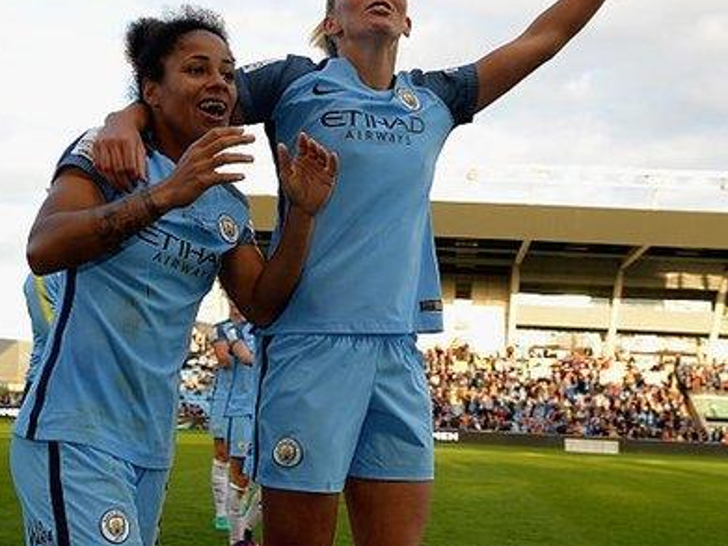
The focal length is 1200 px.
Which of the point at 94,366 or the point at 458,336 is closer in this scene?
the point at 94,366

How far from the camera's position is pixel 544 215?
50321mm

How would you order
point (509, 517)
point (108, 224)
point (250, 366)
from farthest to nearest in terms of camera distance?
point (509, 517) → point (250, 366) → point (108, 224)

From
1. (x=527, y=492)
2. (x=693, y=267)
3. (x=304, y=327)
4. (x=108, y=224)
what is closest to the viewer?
(x=108, y=224)

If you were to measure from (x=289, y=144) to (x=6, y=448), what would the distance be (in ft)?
66.0

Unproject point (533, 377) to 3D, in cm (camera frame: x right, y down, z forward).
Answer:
(768, 473, 5492)

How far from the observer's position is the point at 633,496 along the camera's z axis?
59.1 feet

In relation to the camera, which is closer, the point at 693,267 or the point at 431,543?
the point at 431,543

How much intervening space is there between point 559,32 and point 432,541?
272 inches

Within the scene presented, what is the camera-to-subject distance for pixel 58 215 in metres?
2.98

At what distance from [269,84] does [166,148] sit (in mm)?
633

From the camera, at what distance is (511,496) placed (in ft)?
53.8

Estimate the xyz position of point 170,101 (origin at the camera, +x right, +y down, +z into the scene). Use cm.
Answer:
(-54, -48, 335)

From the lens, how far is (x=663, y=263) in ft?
192

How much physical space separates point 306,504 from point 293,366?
1.40 feet

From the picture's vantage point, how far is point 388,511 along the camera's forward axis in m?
3.83

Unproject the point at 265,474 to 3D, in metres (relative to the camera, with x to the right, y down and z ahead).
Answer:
(-0.31, 0.63, 3.72)

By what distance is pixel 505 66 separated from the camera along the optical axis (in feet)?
14.2

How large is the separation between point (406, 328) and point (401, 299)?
0.32 feet

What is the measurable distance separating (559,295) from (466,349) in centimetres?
548

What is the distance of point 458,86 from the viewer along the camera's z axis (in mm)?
4208

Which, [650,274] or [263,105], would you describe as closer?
[263,105]

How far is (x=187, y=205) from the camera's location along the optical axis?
119 inches
